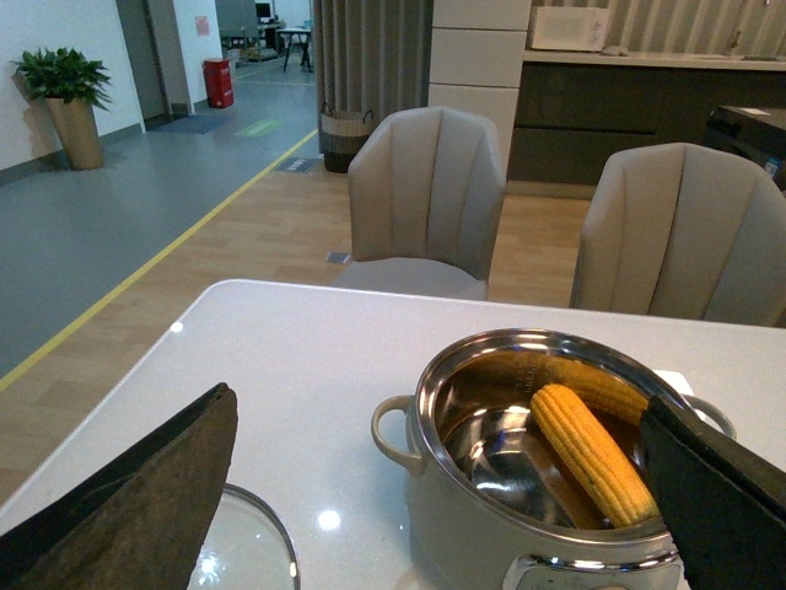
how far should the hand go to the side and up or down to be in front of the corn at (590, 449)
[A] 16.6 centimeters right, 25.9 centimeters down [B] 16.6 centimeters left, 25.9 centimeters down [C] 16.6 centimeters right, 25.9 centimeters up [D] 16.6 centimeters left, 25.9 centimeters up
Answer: A
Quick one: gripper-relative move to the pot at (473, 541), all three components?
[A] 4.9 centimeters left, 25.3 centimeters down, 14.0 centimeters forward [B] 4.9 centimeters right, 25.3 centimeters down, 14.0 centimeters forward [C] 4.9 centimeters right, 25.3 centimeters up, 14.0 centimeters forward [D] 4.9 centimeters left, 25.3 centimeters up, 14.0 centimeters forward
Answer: B
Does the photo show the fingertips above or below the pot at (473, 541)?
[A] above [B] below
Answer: A
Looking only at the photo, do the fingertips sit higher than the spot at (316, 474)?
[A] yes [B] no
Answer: A
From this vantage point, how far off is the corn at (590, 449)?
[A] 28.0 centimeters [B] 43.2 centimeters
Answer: B
